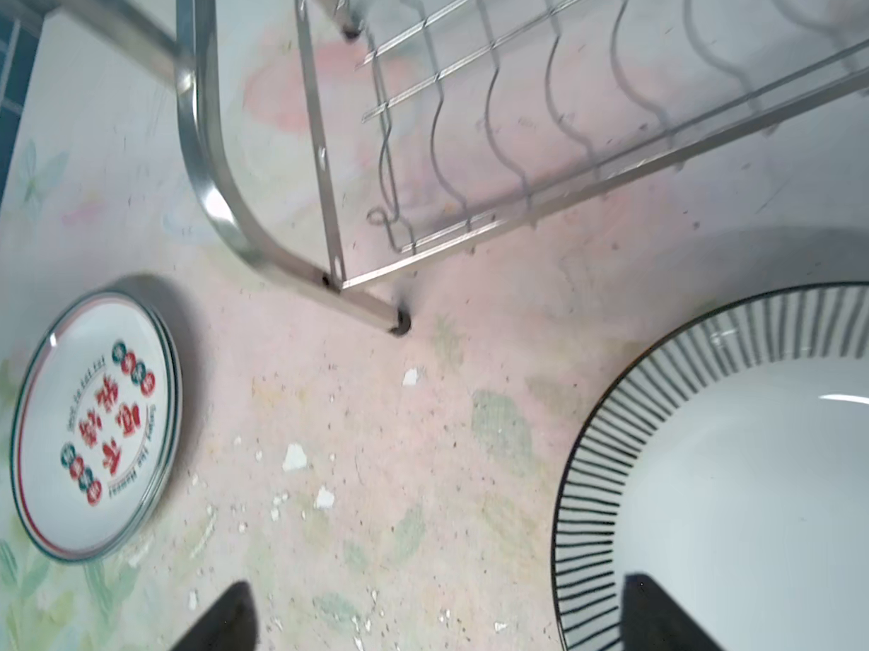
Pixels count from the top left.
What's the lateral misalignment of the black-striped plate at column 839, row 461 relative to the jaws in cm? Answer: 16.2cm right
What's the lateral misalignment of the dish rack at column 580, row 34 relative to the jaws in cm? Answer: 8.9cm right
What's the lateral misalignment of the red-lettered plate at column 99, row 403 relative to the jaws in cm? Answer: 28.8cm left
Where does the dish rack lie vertically with respect to the gripper's line of approach, according to the wrist camera in cm? Answer: 10.6cm up
Determine if the end effector, advanced 20cm along its pointing direction, would still be short of the red-lettered plate at column 99, row 403. Answer yes or no. Answer: yes
How far is the black-striped plate at column 839, row 461 beyond where the jaws currently end, along the gripper axis in cm? Answer: 8.6cm
Would the dish rack remain out ahead of the end effector after it moves 50cm forward? Answer yes or no. Answer: no
